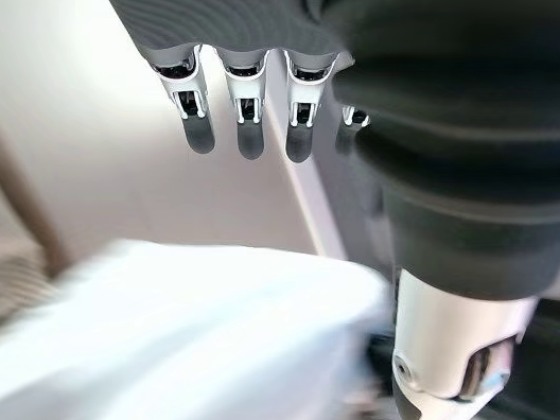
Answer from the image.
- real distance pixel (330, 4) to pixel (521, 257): 2.9 inches
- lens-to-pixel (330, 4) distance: 2.6 inches
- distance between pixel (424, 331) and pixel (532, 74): 3.6 inches
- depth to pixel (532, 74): 2.1 inches
